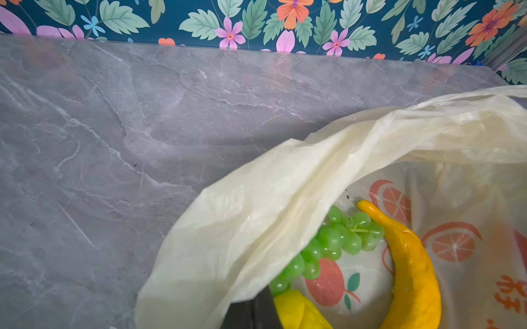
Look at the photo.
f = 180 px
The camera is 21 centimetres above the work surface.
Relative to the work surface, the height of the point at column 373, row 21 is 6 centimetres.
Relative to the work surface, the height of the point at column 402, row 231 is 2 centimetres.
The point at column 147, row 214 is 0 centimetres above the work surface.
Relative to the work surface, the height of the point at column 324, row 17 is 5 centimetres.
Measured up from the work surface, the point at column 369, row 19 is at 6 centimetres.
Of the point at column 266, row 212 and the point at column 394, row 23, the point at column 266, row 212 is higher.
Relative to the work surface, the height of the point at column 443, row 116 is 13 centimetres.
